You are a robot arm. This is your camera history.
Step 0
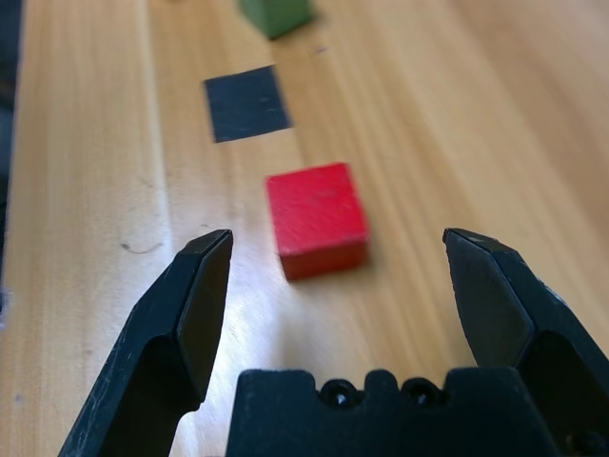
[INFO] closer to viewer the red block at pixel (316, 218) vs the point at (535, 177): red block at pixel (316, 218)
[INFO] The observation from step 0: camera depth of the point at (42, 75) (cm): 25
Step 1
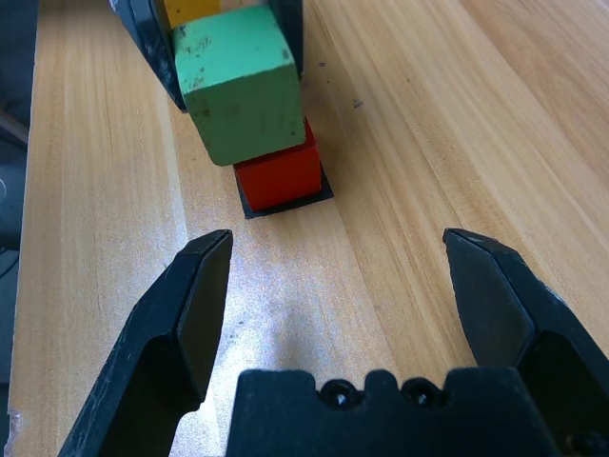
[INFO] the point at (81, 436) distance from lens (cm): 6
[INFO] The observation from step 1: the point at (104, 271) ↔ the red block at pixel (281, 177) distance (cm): 10
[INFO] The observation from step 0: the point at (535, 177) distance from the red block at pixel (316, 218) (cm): 14
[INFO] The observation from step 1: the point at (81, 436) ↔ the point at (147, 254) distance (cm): 14
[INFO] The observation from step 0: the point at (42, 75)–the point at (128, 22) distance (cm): 7
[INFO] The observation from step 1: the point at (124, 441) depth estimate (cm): 7
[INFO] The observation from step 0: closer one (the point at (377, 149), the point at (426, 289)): point at (426, 289)
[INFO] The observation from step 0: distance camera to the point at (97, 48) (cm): 26
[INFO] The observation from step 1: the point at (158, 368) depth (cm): 8
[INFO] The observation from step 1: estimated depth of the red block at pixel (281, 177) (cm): 18
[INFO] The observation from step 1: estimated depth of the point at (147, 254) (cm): 19
